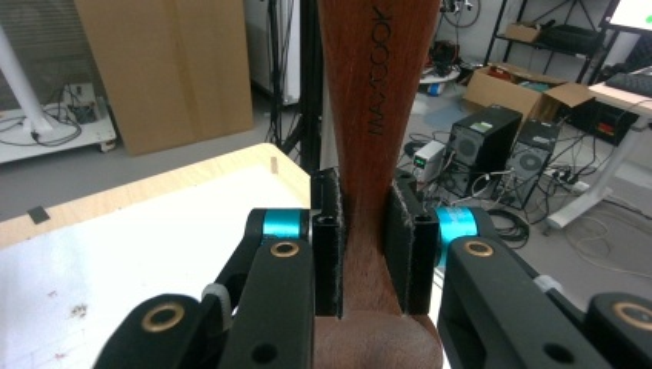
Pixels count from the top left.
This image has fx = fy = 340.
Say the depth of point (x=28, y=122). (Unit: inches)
roughly 74.2 inches
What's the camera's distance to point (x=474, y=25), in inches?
roughly 115.2 inches
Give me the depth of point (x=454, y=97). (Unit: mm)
roughly 2757 millimetres
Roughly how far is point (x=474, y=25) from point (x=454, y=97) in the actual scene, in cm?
roughly 74.6 centimetres
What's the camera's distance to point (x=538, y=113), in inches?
roughly 83.2 inches
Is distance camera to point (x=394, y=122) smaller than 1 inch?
no
